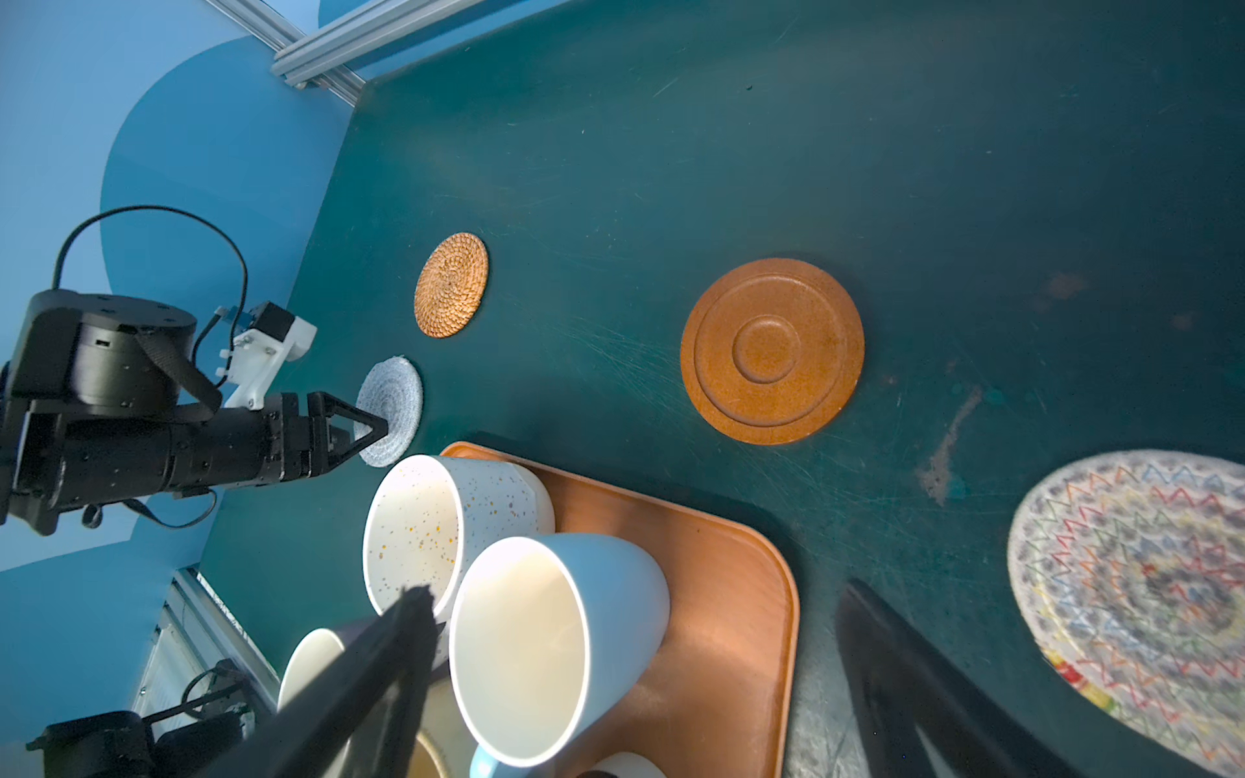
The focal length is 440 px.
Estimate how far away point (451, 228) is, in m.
0.478
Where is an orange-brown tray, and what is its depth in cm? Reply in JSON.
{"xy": [702, 714], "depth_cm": 24.2}
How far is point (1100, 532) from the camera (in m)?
0.182
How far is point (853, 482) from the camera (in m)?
0.236
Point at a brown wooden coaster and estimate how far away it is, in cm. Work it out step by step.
Pixel: (771, 354)
Opposite edges: (709, 288), (835, 414)
Apparent size = √((835 - 709)² + (414 - 288)²) = 178 px
True size ≈ 10.7 cm
Distance = focal length · true size / apparent size = 440 · 10.7 / 178 = 26.4 cm
